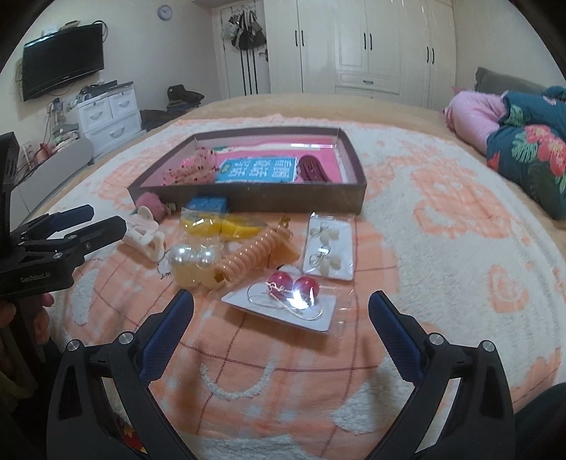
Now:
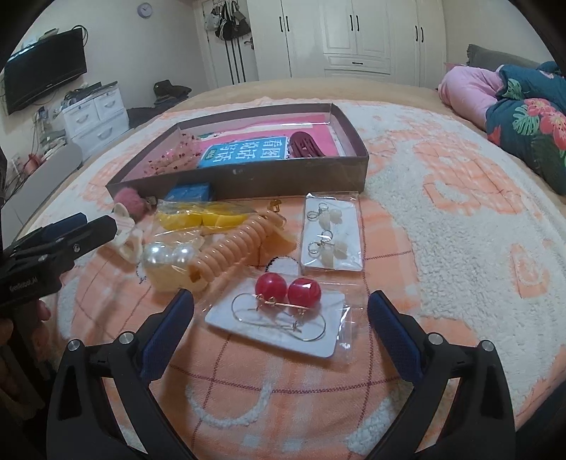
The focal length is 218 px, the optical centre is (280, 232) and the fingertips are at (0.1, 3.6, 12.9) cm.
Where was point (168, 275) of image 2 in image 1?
[191, 272]
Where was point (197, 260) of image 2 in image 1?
[222, 265]
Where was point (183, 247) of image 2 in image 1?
[207, 251]
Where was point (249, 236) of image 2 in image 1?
[263, 246]
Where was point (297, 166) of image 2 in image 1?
[304, 189]
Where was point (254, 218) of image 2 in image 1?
[267, 231]
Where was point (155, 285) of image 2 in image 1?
[177, 280]
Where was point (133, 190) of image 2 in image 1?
[155, 196]
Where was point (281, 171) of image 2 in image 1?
[290, 191]
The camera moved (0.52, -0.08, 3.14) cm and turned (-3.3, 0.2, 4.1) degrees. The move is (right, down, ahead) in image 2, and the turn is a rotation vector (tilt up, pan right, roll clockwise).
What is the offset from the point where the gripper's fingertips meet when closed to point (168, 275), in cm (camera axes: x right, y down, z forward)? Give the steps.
In image 1: (191, 272)
Lens distortion: too large to triangulate
Depth ≈ 11.9 cm
Right of the camera ≈ -6.9 cm
Down from the camera ≈ 2.6 cm
From the fingertips = (right, down, depth) − fingertips = (-6.9, 2.6, 11.9) − (0.1, 3.6, 12.9) = (-7.0, -1.0, -1.0) cm
Would the fingertips close on that exact spot? no
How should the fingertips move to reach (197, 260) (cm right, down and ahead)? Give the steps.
In image 1: (222, 265)
Lens distortion: too large to triangulate
Depth ≈ 11.6 cm
Right of the camera ≈ -4.7 cm
Down from the camera ≈ 1.6 cm
From the fingertips = (right, down, depth) − fingertips = (-4.7, 1.6, 11.6) − (0.1, 3.6, 12.9) = (-4.8, -2.0, -1.3) cm
Would the fingertips close on that exact spot? no
